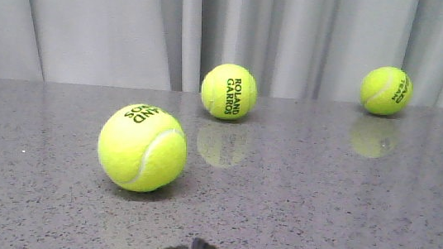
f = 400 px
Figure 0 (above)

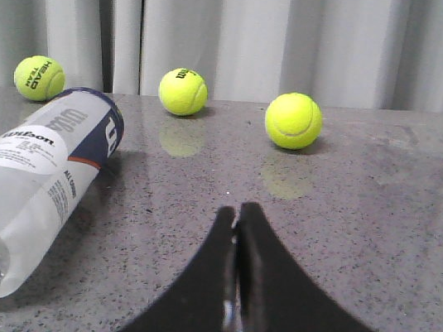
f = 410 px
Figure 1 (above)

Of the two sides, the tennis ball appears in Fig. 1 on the right.
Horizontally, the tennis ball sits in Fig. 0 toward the left.
